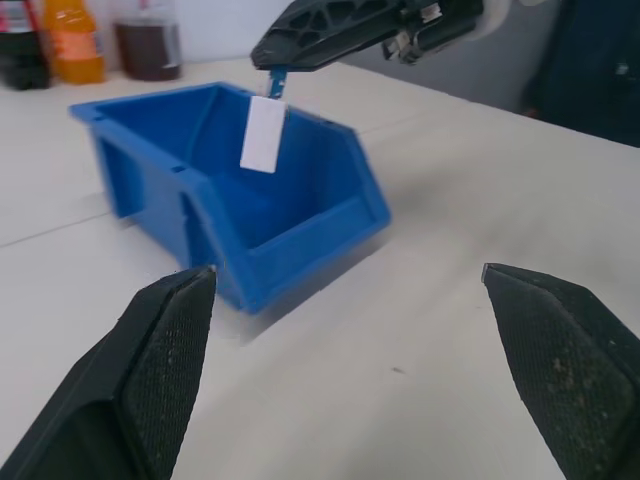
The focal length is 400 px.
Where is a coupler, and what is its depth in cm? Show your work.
Position in the image: (263, 133)
Opposite edges: (245, 131), (280, 137)
Apparent size = √((280 - 245)² + (137 - 131)²) = 36 px
Physical size ≈ 1.8 cm
Depth = focal length × physical size / apparent size = 400 × 1.8 / 36 = 20.0 cm
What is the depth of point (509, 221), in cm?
33.4
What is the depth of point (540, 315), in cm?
7.7
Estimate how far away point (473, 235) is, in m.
0.312
